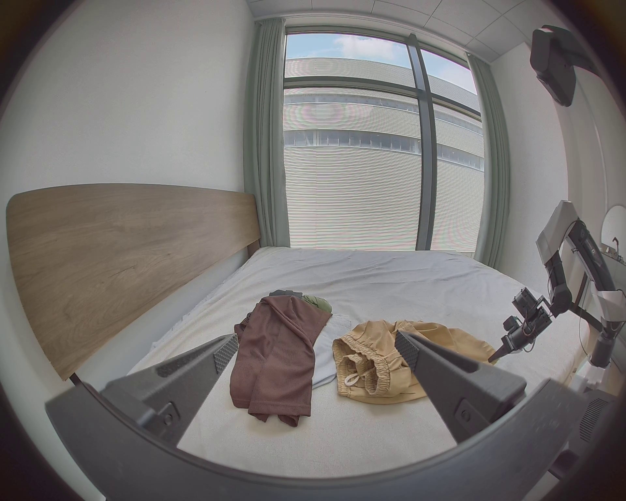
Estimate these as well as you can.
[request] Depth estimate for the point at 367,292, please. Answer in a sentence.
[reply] The camera is separated from the point at 367,292 by 0.75 metres.
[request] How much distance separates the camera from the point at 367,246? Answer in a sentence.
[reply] The photo places the point at 367,246 at a depth of 1.60 metres.
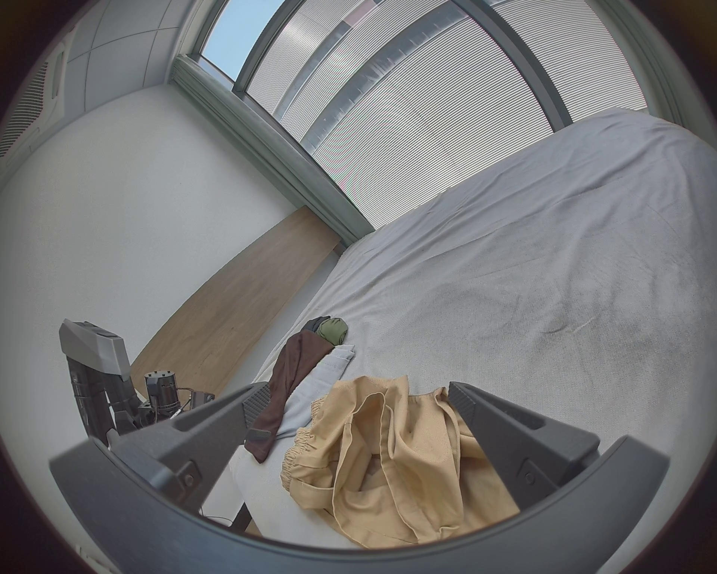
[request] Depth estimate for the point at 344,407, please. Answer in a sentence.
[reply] The camera is separated from the point at 344,407 by 0.27 metres.
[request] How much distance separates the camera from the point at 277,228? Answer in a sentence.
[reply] The photo places the point at 277,228 at a depth of 1.17 metres.
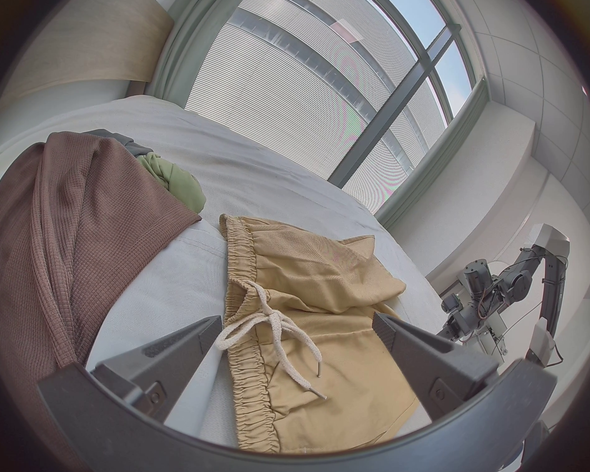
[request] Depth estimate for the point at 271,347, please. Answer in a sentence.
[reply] The camera is separated from the point at 271,347 by 0.13 metres.
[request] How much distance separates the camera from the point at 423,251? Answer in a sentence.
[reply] The photo places the point at 423,251 at a depth of 1.63 metres.
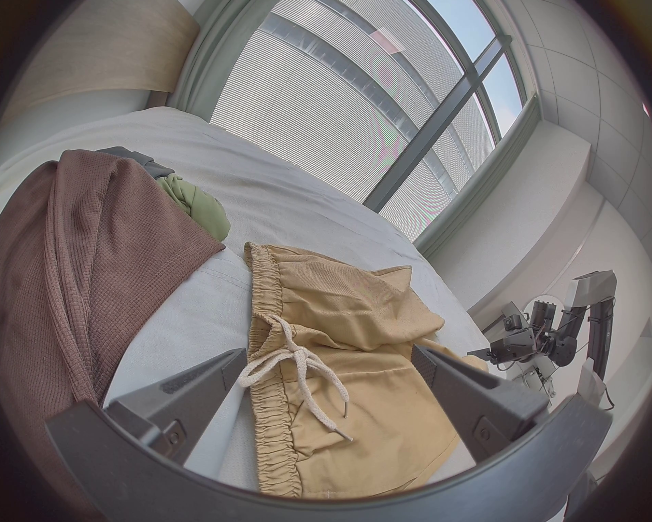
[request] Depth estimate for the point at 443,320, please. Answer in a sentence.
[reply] The camera is separated from the point at 443,320 by 0.38 metres.
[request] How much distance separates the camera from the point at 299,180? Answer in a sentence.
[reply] The photo places the point at 299,180 at a depth of 0.71 metres.
